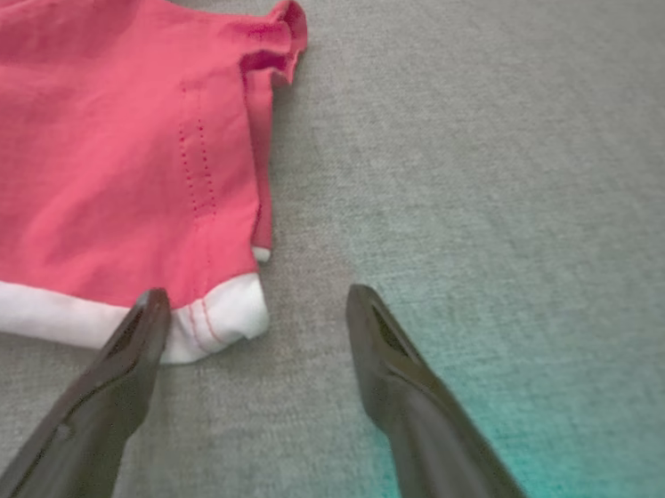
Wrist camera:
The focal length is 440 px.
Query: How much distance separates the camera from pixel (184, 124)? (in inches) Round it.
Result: About 5 in from the camera.
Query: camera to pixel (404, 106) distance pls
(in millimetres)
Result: Somewhere near 157 mm.
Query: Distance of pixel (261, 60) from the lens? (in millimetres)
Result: Estimated at 143 mm.
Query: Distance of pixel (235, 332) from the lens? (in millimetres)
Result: Close to 97 mm.
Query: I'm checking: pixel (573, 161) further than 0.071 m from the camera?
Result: Yes.
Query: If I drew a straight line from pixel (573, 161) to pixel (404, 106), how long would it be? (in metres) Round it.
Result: They're about 0.05 m apart.
